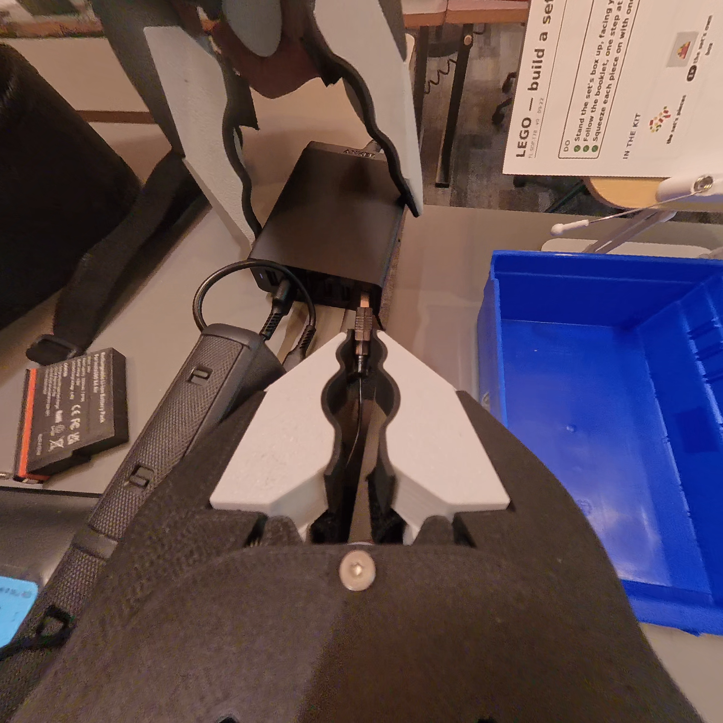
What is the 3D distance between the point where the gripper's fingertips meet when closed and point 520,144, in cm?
22.1

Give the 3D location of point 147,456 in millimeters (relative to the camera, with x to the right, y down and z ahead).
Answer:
(-63, 28, 89)

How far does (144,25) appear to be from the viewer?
0.366 feet

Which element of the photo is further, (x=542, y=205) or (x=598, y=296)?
(x=542, y=205)

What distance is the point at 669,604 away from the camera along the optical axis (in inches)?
8.64

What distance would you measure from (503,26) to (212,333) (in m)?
3.736

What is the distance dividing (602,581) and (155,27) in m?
0.209

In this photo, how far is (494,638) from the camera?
0.043 meters

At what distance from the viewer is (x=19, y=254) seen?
16.2cm

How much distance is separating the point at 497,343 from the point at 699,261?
0.691ft

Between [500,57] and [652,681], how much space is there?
130.86 inches

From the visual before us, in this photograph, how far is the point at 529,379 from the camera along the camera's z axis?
345 millimetres

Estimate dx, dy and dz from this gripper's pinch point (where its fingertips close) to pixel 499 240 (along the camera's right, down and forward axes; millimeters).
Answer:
(202, -163, 291)

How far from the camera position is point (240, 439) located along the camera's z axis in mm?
77

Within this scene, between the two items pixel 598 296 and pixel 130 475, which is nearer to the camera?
pixel 130 475

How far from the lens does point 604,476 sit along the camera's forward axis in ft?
0.977

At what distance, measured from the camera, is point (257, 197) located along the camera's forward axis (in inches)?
8.63

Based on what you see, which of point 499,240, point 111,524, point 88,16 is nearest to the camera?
point 111,524

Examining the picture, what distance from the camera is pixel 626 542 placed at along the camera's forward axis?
27.5 centimetres

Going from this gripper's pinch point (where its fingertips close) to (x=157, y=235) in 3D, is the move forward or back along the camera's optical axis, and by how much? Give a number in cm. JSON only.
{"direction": "forward", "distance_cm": 3.8}

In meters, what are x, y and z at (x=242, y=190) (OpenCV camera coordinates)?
(-0.057, -0.082, 0.145)

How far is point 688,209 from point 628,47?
12.7cm

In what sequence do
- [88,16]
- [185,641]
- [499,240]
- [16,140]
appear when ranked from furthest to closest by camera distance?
[88,16] → [499,240] → [16,140] → [185,641]

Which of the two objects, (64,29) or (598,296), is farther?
(64,29)

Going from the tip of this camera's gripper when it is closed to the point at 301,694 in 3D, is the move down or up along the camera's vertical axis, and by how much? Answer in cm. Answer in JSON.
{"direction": "down", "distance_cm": 5.6}

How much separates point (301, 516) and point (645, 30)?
1.201 feet

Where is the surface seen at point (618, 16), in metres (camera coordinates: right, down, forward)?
(0.178, -0.239, 0.210)
